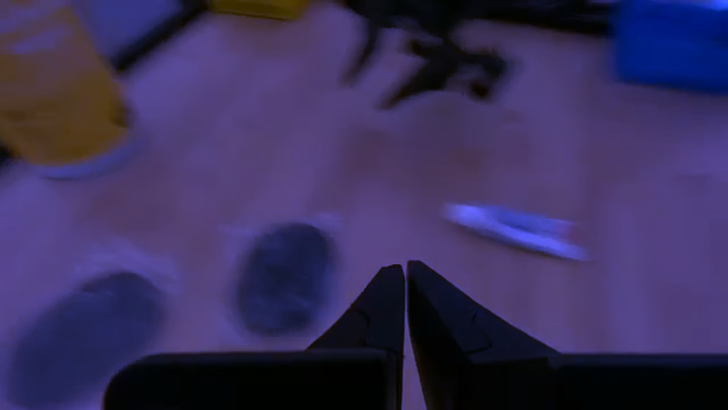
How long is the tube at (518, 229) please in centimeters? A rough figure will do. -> approximately 11cm
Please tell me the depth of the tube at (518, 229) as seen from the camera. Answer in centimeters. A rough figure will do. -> approximately 30cm
